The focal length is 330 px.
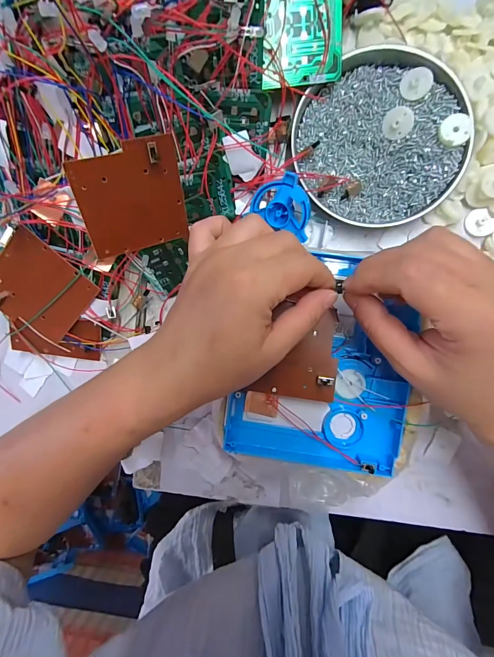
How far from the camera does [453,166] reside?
0.840 ft

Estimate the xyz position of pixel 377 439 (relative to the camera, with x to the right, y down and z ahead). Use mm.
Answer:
(103, 87, 264)

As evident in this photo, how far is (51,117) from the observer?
20.8 cm

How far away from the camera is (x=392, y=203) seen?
0.277 m

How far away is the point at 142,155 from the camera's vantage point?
0.732 feet

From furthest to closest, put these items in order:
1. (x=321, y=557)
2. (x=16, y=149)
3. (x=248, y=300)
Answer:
(x=321, y=557), (x=16, y=149), (x=248, y=300)

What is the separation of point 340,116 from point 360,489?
30.5 centimetres

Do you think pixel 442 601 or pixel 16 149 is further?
pixel 442 601

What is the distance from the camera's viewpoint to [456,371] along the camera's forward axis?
0.171m

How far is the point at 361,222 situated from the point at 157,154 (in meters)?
0.169

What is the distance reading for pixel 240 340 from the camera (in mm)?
183

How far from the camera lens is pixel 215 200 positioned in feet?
0.880

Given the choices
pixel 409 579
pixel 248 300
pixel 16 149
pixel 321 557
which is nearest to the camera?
pixel 248 300

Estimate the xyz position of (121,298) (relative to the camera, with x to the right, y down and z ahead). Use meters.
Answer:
(-0.113, -0.028, 0.301)

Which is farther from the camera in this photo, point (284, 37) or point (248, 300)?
point (284, 37)

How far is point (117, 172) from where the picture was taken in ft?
0.728

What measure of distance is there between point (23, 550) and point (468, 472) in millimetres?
349

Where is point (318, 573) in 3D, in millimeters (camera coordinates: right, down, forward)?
(50, 173, 237)

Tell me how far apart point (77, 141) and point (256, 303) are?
164 mm

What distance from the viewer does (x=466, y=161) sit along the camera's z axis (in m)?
0.254

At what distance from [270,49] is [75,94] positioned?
0.148m

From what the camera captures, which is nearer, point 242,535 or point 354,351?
point 354,351

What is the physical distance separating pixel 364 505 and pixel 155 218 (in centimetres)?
30.3
